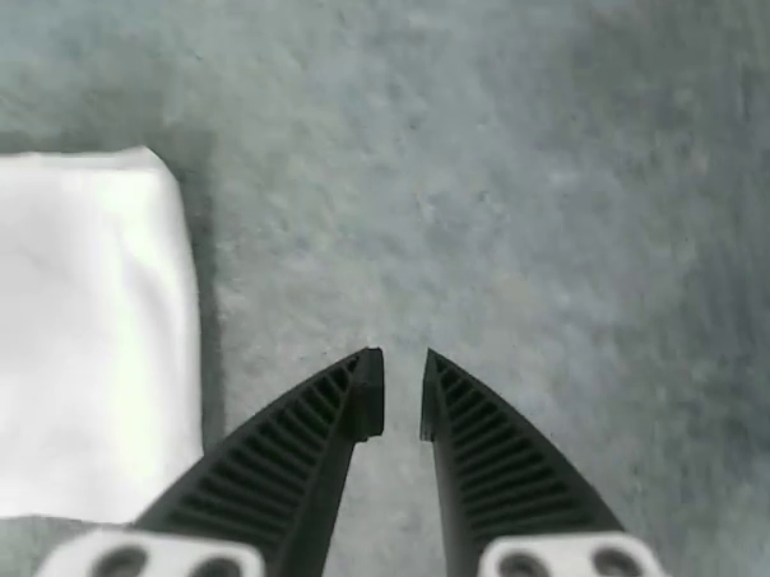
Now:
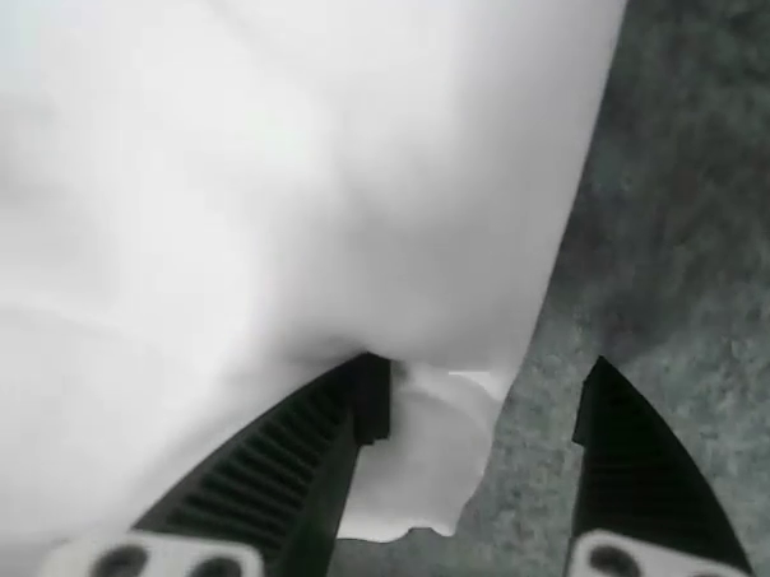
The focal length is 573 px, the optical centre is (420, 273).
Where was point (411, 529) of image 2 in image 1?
hidden
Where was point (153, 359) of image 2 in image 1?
[52, 416]
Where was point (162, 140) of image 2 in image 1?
[45, 312]
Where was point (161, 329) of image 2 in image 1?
[54, 400]
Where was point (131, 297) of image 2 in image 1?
[40, 385]
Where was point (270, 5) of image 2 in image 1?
[78, 255]
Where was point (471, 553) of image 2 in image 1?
hidden
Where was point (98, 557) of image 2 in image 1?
on the gripper
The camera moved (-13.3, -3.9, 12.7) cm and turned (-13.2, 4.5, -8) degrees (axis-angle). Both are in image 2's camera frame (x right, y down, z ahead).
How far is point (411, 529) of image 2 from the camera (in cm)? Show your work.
Same point in image 1: hidden, so can't triangulate
Estimated depth: about 14.8 cm
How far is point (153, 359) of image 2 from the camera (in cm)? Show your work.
Same point in image 1: (52, 416)
Lens distortion: small
Corrected for the turn = (52, 416) rotated by (13.2, -4.5, 8) degrees = (-14, 229)
Parallax in x = -14 - 153 = -167 px
Pixels from centre = -14 - 420 = -434 px
Depth = (focal length * move right - pixels from centre * move ahead) / parallax = (573 * (-13.3) - (-434) * 12.7) / (-167) = (-7620.9 - (-5511.8)) / (-167) = -2109.1 / (-167) = 12.6 cm
